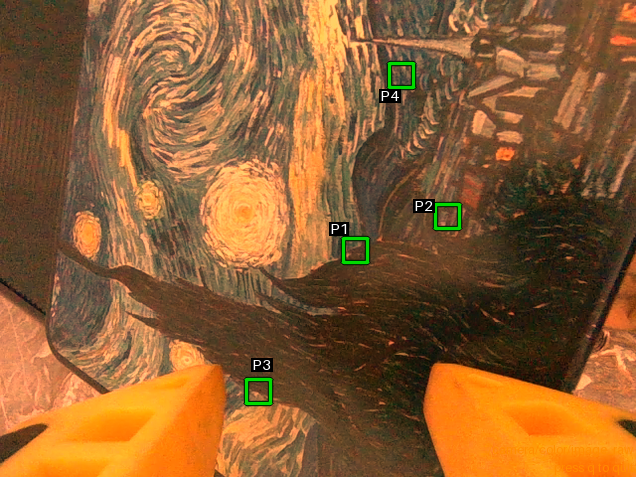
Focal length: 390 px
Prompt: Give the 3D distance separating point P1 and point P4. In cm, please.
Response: 4.5 centimeters

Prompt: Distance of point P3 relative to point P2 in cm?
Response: 7.7 centimeters

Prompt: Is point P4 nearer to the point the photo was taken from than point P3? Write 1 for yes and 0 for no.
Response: 1

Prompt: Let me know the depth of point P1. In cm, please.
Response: 10.3 centimeters

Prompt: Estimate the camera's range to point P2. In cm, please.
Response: 9.1 centimeters

